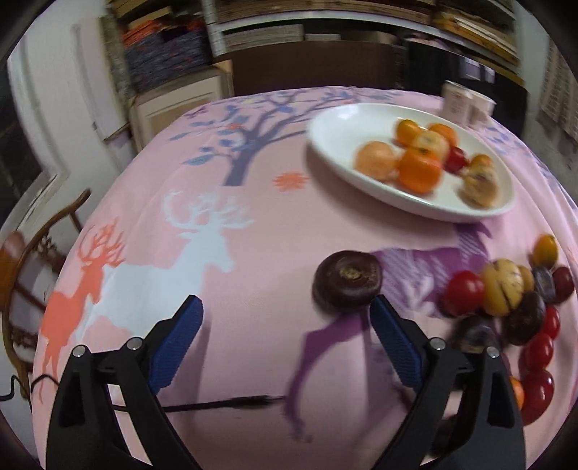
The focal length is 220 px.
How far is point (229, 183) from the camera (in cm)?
22.8
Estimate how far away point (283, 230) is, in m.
0.178
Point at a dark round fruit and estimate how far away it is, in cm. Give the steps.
Location: (348, 281)
Edges: (342, 312), (352, 250)
Size in the image = √((352 − 342)² + (312 − 250)²) = 63 px
Physical size ≈ 3.6 cm
Depth = focal length × physical size / size in the image = 220 × 3.6 / 63 = 12.6 cm
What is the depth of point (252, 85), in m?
0.896
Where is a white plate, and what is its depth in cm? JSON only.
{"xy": [332, 123], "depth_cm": 25.1}
